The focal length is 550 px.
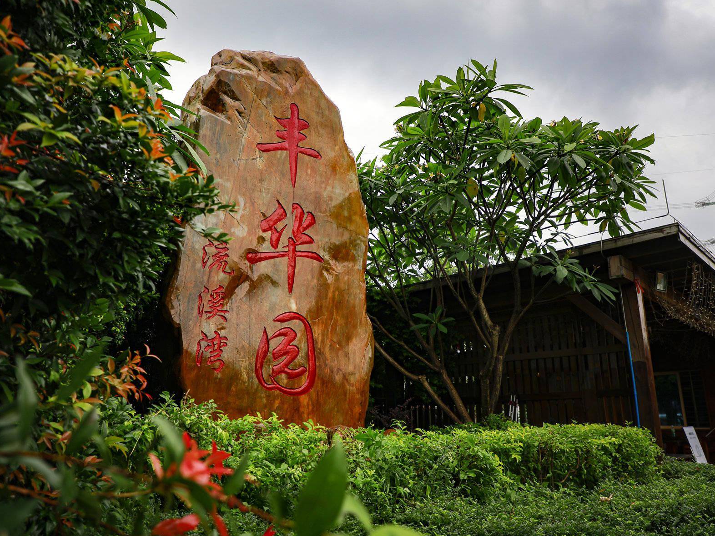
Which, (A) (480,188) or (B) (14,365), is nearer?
(B) (14,365)

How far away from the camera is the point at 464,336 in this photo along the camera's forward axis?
6858mm

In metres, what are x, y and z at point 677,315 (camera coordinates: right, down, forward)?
(3.60, 0.54, 6.16)

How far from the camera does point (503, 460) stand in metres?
3.58

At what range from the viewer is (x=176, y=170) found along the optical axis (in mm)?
1598

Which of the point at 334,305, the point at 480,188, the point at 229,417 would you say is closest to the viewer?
the point at 229,417

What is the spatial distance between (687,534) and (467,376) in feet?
13.4

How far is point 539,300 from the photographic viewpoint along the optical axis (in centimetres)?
574

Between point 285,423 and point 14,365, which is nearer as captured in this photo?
point 14,365

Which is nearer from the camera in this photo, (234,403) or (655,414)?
(234,403)

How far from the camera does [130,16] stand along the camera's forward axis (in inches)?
79.3

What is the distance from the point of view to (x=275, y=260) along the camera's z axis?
410 centimetres

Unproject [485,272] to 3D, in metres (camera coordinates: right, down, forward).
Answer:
(1.31, 0.04, 5.62)

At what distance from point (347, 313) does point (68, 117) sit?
3.41 m

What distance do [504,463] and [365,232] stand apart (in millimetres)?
2119

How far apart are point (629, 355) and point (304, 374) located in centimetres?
343

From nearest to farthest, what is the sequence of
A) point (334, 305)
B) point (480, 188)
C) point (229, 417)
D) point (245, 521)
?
point (245, 521)
point (229, 417)
point (334, 305)
point (480, 188)

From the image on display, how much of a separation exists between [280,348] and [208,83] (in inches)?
79.8

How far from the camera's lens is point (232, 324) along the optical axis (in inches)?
150

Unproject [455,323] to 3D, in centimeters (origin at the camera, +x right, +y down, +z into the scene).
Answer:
(125, 71, 701)

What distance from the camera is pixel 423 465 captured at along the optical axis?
3.14m

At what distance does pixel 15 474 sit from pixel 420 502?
213cm

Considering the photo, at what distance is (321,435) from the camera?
3.21 m
